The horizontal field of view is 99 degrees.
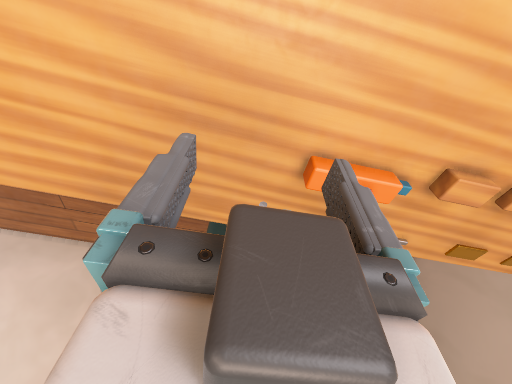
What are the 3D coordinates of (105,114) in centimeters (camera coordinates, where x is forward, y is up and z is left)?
(39.8, 14.1, 27.4)

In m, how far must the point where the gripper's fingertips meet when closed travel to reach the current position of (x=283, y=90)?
0.252

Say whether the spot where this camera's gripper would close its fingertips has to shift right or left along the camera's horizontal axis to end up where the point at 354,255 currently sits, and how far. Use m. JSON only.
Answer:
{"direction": "right", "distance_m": 0.017}

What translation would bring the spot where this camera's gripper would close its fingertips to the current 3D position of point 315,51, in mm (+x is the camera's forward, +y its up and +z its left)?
(165, 186, -82)

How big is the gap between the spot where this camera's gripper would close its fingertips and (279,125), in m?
0.263

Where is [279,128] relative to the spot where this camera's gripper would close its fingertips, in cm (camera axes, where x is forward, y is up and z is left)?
(24.4, 9.6, -3.8)

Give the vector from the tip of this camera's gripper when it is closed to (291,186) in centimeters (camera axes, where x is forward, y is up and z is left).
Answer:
(33.1, -0.8, -7.4)

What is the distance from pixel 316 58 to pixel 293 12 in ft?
0.218

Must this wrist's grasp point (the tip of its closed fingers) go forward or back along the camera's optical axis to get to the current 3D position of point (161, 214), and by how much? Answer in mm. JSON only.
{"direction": "back", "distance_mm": 65}

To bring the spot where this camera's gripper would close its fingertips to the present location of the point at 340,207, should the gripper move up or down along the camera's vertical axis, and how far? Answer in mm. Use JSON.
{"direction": "down", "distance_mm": 30}

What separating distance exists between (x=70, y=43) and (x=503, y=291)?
217.3 centimetres

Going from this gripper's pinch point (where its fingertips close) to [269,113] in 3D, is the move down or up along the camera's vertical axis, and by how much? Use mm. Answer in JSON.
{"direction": "up", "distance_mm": 117}

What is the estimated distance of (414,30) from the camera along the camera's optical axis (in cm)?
30.1

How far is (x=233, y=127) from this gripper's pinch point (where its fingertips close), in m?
0.270

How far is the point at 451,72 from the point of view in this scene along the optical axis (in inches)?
13.05

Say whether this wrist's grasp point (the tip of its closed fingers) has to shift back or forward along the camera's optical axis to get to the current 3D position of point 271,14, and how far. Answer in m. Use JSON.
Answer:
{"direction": "forward", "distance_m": 0.139}

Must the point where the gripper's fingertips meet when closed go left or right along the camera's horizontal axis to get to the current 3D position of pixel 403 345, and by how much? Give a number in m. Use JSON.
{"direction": "right", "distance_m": 0.033}

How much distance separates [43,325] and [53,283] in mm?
310

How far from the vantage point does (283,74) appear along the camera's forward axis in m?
0.343

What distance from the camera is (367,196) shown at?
0.122 m
